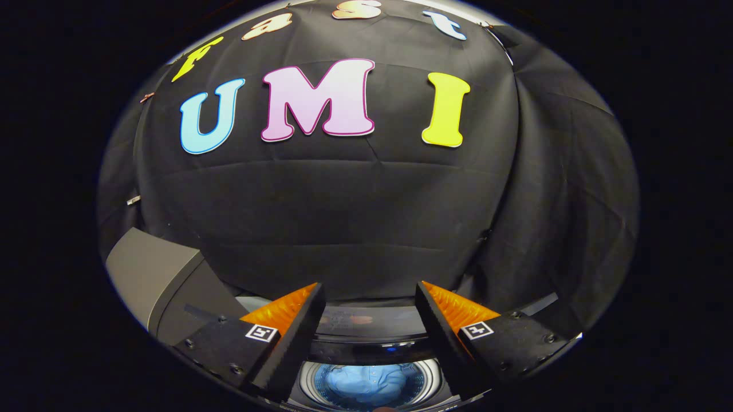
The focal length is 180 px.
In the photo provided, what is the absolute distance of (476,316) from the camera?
0.256ft

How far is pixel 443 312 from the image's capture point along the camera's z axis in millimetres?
94

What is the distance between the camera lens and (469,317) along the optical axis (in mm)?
79

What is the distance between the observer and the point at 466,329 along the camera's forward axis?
0.06m

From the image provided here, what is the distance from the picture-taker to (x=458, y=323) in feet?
0.25

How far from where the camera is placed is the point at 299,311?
0.308 feet
